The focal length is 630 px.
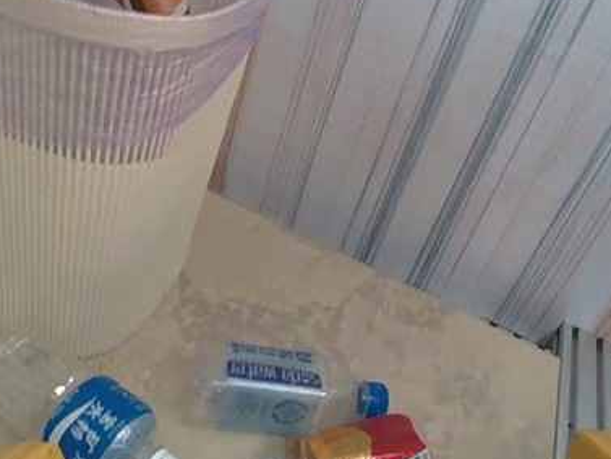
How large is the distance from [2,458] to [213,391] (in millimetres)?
402

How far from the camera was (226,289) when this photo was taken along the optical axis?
0.638m

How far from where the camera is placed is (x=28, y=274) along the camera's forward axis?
0.465 meters

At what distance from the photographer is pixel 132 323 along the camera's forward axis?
53.6 cm

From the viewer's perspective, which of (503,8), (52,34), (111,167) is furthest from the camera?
(503,8)

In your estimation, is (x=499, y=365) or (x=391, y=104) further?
(x=391, y=104)

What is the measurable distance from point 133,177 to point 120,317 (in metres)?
0.147

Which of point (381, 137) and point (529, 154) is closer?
point (529, 154)

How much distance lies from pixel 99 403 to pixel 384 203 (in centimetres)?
44.9

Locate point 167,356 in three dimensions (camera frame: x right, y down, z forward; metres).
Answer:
(-0.119, 0.110, 0.547)

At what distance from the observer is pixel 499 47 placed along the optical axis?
646mm

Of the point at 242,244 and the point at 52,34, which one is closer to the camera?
the point at 52,34

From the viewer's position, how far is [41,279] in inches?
18.32

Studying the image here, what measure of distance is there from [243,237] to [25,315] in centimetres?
27.4

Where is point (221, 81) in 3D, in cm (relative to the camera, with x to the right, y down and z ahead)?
(-5.9, -10.4, 44.7)

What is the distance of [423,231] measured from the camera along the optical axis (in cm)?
77.1

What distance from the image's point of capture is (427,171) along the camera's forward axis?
73.4cm

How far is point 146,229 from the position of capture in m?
0.468

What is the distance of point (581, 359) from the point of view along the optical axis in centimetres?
70.5

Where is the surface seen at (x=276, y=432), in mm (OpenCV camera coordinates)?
(-23, 162, 504)

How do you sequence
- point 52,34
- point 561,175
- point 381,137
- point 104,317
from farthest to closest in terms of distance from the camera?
point 381,137 > point 561,175 > point 104,317 > point 52,34

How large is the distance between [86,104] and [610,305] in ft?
2.027

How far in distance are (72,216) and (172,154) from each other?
0.260 ft
